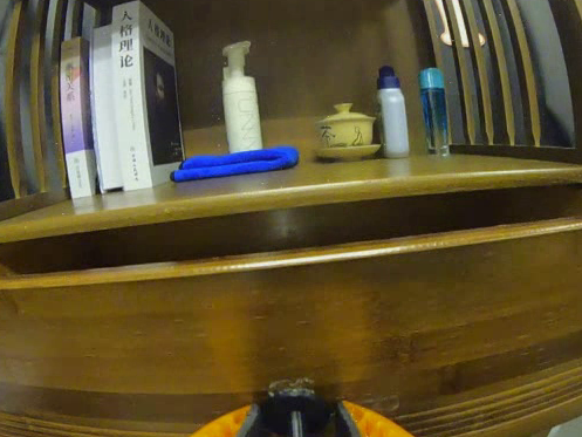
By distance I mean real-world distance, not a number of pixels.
Query: Give me the direct distance from the point at x=483, y=430 to the point at x=238, y=416.
Result: 11.1 centimetres.
Query: Please estimate how far the point at x=487, y=336 lies from the brown drawer located at x=287, y=329. Answer NOT_FOUND if you can't see it.
Result: 8.1 centimetres.
Query: Estimate how far the point at x=231, y=101 lies from the point at x=354, y=95 in the physical scene.
Result: 20.9 centimetres.
